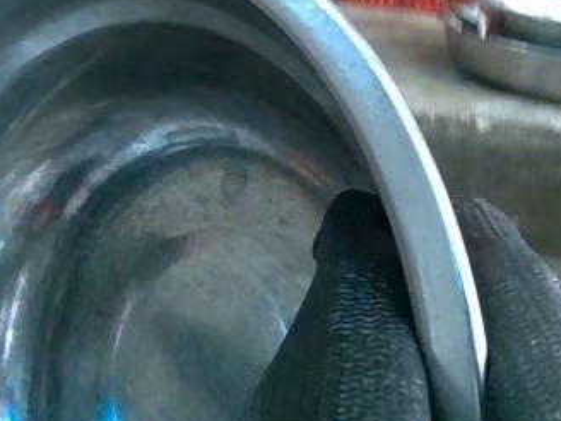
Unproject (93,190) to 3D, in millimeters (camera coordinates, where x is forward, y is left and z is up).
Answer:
(152, 39, 4)

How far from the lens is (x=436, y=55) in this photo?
480 mm

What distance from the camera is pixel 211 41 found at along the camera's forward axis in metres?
0.12

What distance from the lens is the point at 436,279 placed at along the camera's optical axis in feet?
0.21

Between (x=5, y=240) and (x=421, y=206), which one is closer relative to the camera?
(x=421, y=206)

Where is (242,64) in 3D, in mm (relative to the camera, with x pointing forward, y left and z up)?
(120, 7, 25)

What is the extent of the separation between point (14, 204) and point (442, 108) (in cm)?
25.9

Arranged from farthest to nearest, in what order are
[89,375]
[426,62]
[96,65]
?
[426,62] > [89,375] > [96,65]

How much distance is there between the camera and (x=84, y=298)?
157mm

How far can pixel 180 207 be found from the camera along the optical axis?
147 millimetres

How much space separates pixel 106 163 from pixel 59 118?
0.043 ft

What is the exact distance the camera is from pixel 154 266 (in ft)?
0.49

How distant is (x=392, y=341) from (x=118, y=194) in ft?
0.33

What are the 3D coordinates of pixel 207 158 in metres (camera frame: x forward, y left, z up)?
(0.141, 0.014, 0.011)

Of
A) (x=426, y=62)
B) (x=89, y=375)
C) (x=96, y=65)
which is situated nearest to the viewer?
(x=96, y=65)

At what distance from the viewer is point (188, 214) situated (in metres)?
0.15

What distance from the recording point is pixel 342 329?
6.3cm

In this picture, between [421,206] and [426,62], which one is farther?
[426,62]

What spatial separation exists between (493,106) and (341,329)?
1.093 feet

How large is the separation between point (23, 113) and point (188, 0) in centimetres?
4.9

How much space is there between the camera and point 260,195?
5.33 inches

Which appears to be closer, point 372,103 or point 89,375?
point 372,103

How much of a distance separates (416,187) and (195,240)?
3.41 inches
